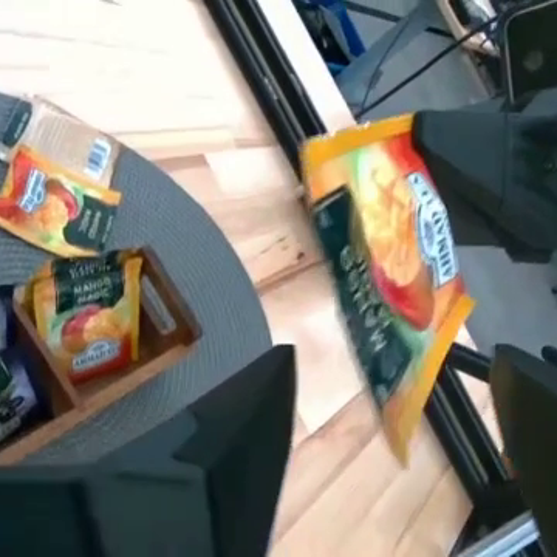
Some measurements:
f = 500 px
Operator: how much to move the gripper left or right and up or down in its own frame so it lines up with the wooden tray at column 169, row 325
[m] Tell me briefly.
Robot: Go 0.133 meters left and 0.086 meters down.
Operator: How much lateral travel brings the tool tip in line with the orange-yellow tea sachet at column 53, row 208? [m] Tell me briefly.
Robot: 0.216 meters left.
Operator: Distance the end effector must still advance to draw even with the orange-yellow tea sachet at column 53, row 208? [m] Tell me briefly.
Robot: Looks like 0.243 meters.
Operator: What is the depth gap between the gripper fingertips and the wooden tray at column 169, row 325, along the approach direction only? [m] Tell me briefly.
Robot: Around 0.209 meters to go.
